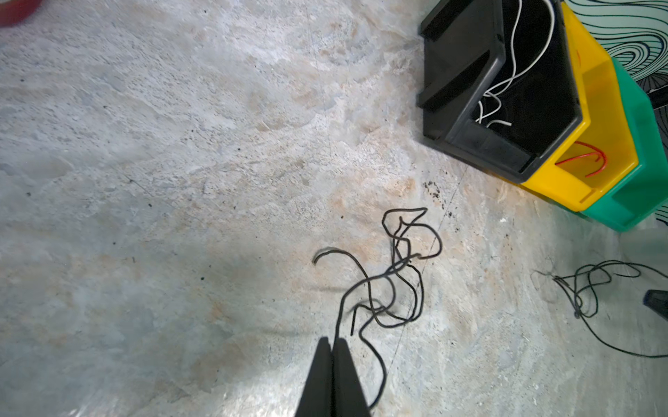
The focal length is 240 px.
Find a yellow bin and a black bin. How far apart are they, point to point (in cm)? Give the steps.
Yellow bin: at (567, 183), depth ≈ 25.5 cm
Black bin: at (467, 28), depth ≈ 20.1 cm
Gap in the image plane ≈ 18.4 cm
Depth gap = 25.5 - 20.1 = 5.4 cm
Total distance = sqrt(gap in the image plane^2 + depth gap^2) = sqrt(18.4^2 + 5.4^2) = 19.2 cm
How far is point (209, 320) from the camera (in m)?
0.130
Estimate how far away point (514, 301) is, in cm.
24.6
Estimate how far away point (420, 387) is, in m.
0.178
